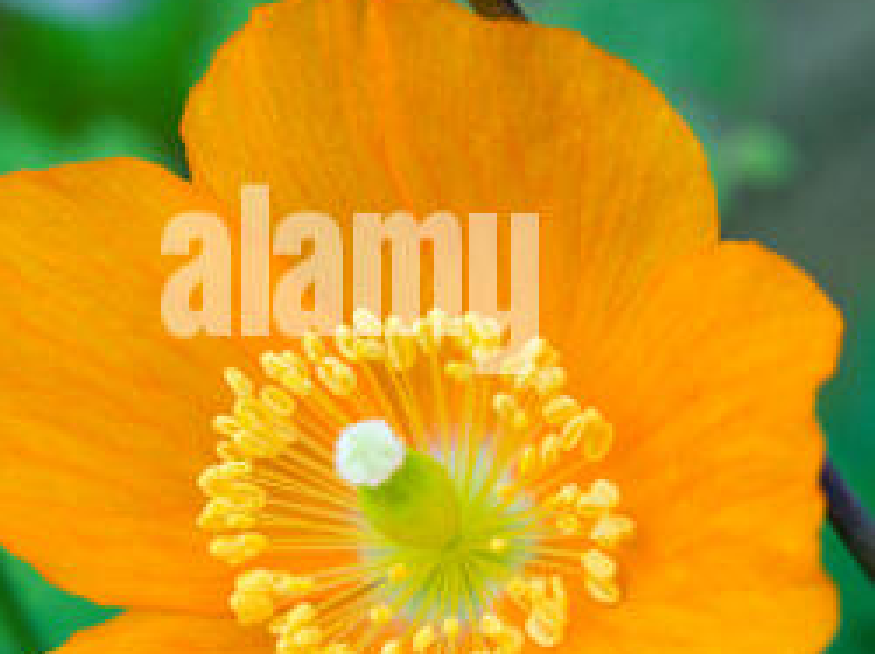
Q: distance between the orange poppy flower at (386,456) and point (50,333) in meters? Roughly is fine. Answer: Roughly 0.02 metres.
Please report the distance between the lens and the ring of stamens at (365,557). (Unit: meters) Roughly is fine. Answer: Roughly 0.20 metres.
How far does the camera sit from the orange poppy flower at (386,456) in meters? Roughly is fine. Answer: Roughly 0.18 metres.
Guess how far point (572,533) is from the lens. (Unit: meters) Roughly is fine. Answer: Roughly 0.19 metres.
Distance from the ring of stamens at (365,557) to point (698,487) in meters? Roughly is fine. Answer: Roughly 0.03 metres.
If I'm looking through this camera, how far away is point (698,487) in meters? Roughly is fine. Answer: Roughly 0.18 metres.
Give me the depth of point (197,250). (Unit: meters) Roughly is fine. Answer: Roughly 0.18 metres.
